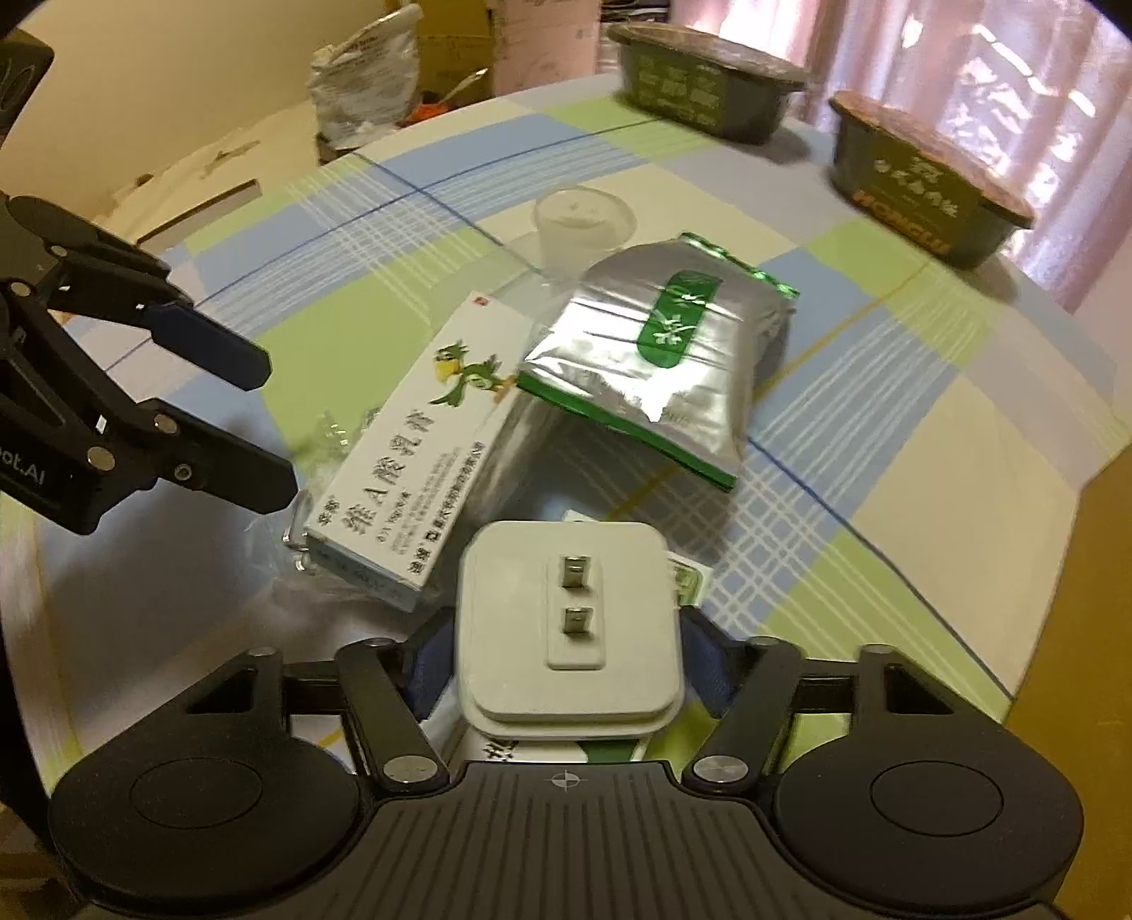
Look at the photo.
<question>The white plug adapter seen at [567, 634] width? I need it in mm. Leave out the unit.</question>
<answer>52</answer>
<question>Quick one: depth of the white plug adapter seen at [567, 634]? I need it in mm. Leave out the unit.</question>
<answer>118</answer>
